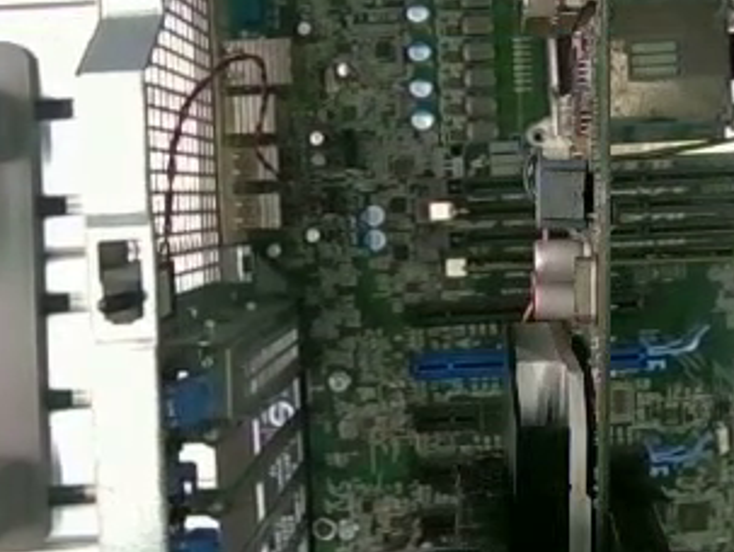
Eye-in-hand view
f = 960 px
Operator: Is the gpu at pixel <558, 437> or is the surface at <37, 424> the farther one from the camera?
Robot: The surface at <37, 424>.
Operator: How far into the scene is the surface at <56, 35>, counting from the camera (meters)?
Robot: 0.408 meters.
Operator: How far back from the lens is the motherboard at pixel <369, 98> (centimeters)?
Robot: 37.3 centimeters.
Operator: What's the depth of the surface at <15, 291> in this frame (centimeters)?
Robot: 41.3 centimeters.
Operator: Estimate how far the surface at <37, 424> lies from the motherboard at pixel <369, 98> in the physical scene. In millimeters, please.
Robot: 190 millimeters.
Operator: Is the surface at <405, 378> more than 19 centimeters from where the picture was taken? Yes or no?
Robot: Yes.
